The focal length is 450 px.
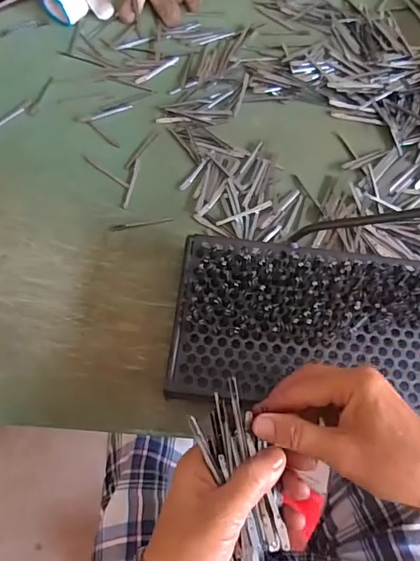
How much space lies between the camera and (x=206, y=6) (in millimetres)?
615

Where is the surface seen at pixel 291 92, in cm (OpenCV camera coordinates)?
(10.4, -24.2, 56.6)

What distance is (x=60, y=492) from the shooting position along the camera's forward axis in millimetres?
940

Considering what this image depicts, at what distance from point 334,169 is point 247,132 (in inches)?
4.53

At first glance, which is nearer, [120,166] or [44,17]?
[120,166]

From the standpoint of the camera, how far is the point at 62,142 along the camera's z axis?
528 mm

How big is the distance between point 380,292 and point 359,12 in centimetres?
45.9

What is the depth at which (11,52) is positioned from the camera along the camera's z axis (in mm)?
580

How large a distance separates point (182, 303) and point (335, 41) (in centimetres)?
44.8

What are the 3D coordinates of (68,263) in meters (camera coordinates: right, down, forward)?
(-0.150, -0.019, 0.473)

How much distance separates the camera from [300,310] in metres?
0.393

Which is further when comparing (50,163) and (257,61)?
(257,61)

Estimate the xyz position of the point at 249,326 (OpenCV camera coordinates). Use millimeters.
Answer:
(34, 40, 392)

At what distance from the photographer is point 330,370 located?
32.5 centimetres

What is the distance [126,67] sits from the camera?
0.574 metres

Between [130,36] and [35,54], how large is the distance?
129 millimetres

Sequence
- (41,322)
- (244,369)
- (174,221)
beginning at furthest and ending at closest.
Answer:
(174,221) → (41,322) → (244,369)

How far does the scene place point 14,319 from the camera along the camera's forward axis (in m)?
0.450

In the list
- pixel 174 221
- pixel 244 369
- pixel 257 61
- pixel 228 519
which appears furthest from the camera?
pixel 257 61

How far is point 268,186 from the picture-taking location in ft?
1.690

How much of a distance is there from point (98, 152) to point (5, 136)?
11.4 centimetres

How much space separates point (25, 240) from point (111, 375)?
173mm

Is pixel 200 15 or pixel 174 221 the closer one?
pixel 174 221
